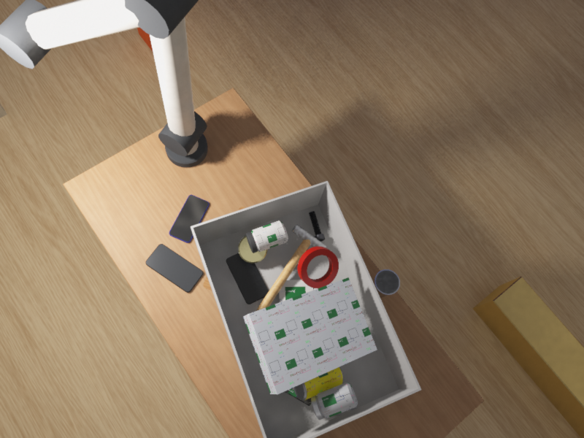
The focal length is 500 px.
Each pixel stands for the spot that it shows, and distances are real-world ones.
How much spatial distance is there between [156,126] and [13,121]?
27.55 inches

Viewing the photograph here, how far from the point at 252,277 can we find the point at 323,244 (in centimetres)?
23.2

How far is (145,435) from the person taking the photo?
2.058 m

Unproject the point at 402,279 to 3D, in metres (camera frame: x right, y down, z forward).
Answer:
(0.532, 0.293, 2.386)

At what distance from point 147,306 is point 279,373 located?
1.507 feet

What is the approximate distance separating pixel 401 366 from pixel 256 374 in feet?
1.284

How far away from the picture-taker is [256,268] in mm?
1460

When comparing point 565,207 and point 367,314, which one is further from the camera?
point 565,207

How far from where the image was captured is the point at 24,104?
2514 mm

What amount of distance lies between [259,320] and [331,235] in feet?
1.396

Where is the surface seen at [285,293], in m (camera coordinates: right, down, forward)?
(-0.018, 0.217, 1.438)

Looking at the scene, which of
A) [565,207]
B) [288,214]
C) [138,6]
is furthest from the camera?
[565,207]

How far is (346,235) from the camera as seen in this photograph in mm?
1383

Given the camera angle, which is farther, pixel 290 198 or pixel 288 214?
pixel 288 214

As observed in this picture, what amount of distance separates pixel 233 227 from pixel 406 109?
162.6 centimetres

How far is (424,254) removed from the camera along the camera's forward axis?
244.1 centimetres

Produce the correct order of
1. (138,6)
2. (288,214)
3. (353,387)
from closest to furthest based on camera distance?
(138,6) < (353,387) < (288,214)

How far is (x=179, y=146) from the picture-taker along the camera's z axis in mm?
1435

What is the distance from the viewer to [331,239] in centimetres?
152.0

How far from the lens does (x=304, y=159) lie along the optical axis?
255.5 centimetres

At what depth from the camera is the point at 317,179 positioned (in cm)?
252.5

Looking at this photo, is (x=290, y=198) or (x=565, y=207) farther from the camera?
(x=565, y=207)

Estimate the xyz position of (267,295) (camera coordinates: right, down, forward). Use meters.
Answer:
(-0.070, 0.217, 1.411)
